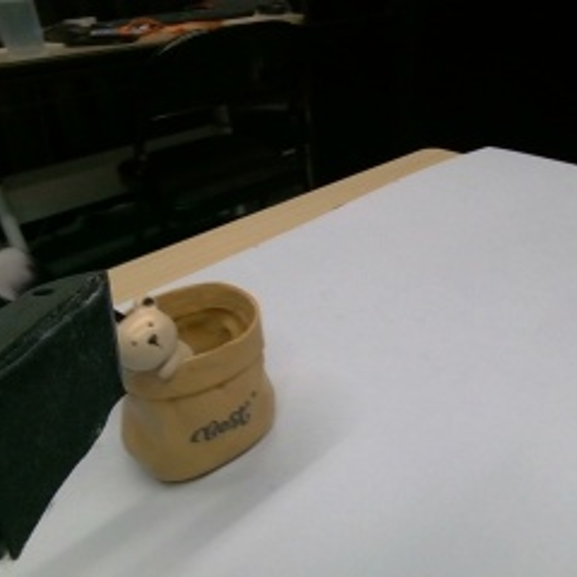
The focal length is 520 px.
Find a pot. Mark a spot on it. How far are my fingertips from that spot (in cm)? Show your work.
Where the fingertips would meet: pixel (385, 298), depth ≈ 11.2 cm
Pot: pixel (193, 381), depth ≈ 24.4 cm
Forward = object depth − fingertip depth = 24.4 − 11.2 = 13.2 cm
Right of the fingertips ≈ -7.8 cm
Down from the fingertips ≈ 4.1 cm
Total distance = √(forward² + right² + down²) = √(13.2² + (-7.8)² + 4.1²) = 15.9 cm
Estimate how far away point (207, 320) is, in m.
0.31
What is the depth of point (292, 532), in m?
0.25
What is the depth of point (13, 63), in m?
0.93
